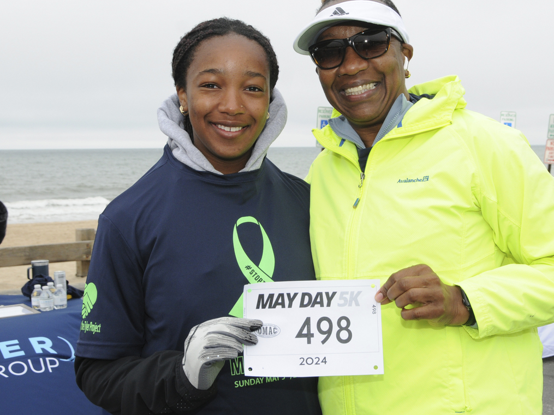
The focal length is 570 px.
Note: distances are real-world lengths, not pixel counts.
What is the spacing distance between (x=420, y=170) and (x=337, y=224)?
1.06 ft

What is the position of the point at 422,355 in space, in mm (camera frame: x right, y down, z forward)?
(429, 439, 1683)

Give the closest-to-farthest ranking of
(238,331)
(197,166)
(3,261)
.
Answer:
1. (238,331)
2. (197,166)
3. (3,261)

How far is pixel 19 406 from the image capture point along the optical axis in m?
3.63

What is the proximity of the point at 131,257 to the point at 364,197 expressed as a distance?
74cm

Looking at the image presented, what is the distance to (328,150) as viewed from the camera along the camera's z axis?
7.28 ft

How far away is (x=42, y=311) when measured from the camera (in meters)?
4.32

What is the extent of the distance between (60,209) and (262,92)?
110 ft

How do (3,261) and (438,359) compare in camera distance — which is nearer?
(438,359)

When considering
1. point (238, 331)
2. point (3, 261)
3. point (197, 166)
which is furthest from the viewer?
point (3, 261)

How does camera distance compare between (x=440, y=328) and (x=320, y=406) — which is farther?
(x=320, y=406)

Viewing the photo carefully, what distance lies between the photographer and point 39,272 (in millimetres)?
5107

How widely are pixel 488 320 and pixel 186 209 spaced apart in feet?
3.09

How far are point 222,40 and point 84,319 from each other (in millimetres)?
948

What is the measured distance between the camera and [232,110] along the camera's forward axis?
1815 millimetres

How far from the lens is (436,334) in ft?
5.48

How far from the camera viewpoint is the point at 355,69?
197 centimetres

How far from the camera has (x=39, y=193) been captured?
40589mm

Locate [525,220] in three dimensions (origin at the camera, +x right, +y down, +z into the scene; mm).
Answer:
(736, 40, 1646)

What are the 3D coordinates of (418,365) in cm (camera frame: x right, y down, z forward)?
(42, 47, 169)

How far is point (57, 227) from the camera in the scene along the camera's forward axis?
2336 centimetres

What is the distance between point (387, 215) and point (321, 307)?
35 cm

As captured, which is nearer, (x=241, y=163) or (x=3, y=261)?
(x=241, y=163)
